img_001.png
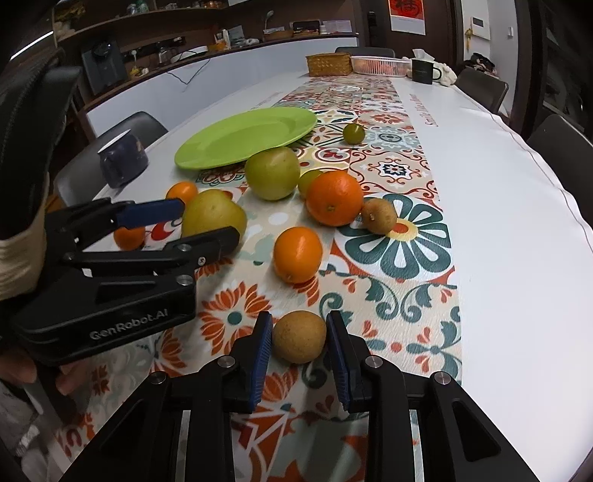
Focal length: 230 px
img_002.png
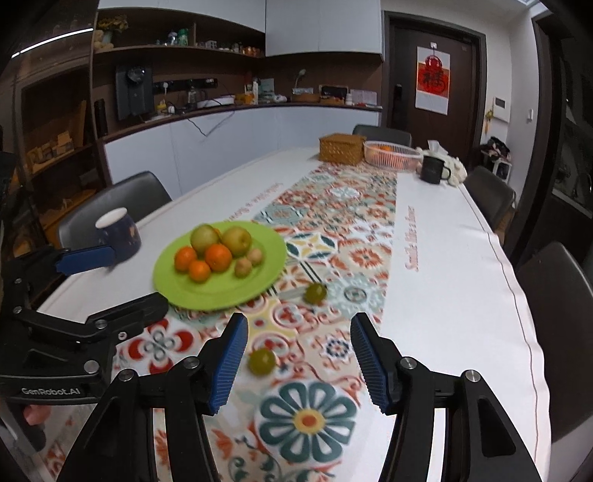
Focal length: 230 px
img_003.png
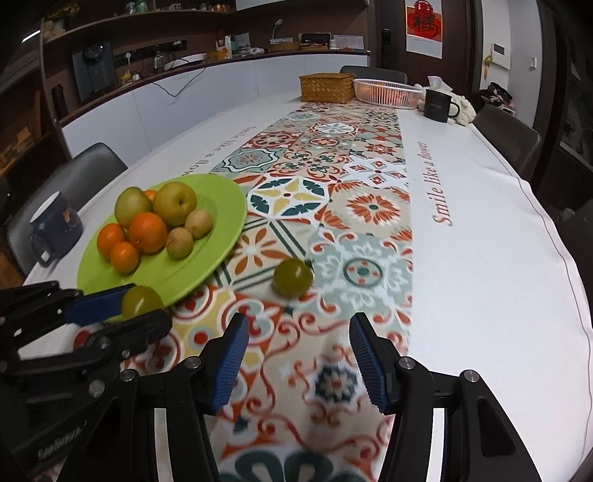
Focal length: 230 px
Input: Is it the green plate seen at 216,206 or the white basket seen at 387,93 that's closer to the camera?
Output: Going with the green plate.
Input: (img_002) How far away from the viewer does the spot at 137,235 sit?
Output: That's 400 millimeters.
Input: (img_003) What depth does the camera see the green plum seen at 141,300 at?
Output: 111 millimeters.
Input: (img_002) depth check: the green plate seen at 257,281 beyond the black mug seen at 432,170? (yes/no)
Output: No
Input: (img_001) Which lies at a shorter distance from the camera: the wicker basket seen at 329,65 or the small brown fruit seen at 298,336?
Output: The small brown fruit is closer to the camera.
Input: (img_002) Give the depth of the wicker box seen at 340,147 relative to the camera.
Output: Somewhere near 851 millimeters.
